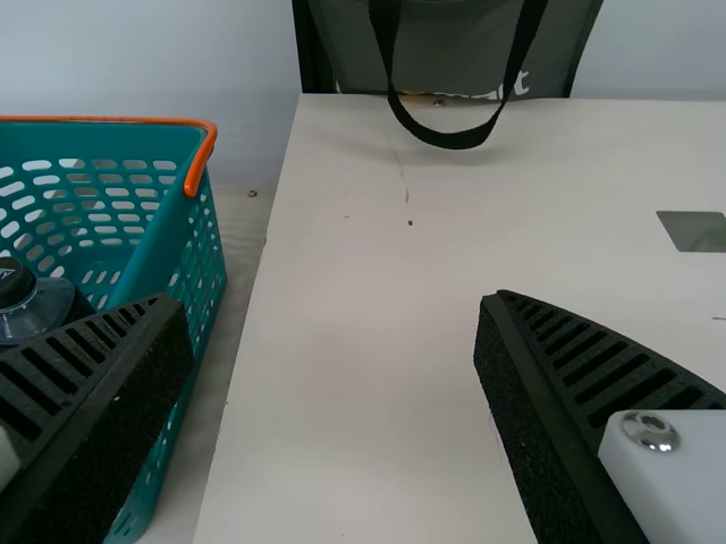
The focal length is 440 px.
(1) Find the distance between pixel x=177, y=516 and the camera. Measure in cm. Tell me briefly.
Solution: Relative to the camera, pixel x=177, y=516 sits at a depth of 37.3 cm.
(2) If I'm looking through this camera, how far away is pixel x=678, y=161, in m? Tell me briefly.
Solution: Along the camera's viewing axis, pixel x=678, y=161 is 0.459 m out.
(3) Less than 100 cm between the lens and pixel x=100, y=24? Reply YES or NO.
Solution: YES
